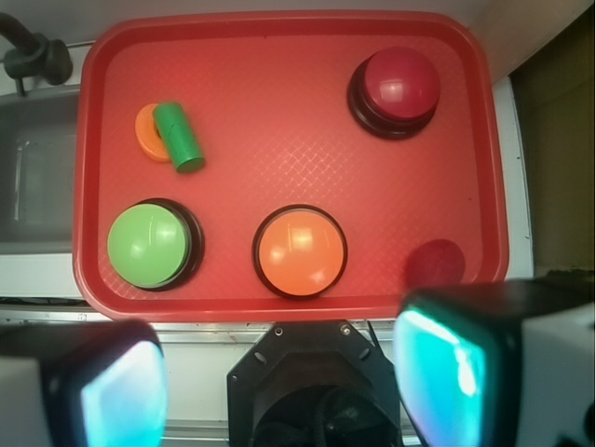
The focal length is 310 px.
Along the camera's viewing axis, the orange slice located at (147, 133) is 28 centimetres out.
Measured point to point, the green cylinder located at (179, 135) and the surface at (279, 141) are 9 centimetres apart.
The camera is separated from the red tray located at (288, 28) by 30 centimetres.
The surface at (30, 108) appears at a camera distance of 31 centimetres.
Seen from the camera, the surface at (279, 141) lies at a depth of 29 centimetres.
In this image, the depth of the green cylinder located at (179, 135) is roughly 27 centimetres.
